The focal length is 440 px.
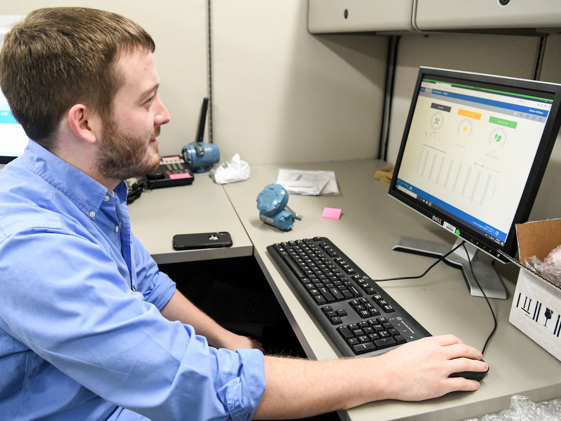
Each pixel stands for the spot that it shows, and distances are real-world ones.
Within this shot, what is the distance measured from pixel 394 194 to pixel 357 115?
80cm

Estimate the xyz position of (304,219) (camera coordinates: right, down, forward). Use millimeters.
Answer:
(71, 28, 1293)

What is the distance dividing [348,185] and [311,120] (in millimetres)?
404

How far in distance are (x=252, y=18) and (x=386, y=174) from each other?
79 cm

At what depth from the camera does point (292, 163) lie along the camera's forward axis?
1.90m

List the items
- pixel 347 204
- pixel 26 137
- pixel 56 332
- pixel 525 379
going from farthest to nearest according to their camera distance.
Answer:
pixel 347 204
pixel 26 137
pixel 525 379
pixel 56 332

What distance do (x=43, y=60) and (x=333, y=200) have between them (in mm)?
969

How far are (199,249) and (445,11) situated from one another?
78cm

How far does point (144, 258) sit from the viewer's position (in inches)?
39.6

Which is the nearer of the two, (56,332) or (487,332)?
(56,332)

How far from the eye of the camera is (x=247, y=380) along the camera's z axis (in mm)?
663

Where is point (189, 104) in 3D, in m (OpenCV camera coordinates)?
(-0.36, -0.42, 1.72)

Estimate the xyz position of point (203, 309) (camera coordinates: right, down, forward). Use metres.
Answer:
(-0.25, 0.32, 1.42)

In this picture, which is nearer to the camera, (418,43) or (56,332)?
(56,332)

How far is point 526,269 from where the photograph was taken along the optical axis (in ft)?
2.42

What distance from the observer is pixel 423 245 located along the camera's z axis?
110 centimetres

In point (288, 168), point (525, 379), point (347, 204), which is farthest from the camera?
point (288, 168)

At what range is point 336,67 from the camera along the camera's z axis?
71.9 inches

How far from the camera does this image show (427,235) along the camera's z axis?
1.19m

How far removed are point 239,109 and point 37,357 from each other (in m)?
1.30

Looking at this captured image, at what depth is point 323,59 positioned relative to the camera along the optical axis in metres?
1.80

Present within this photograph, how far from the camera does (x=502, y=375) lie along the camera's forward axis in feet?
2.27

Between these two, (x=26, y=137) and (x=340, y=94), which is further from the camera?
(x=340, y=94)
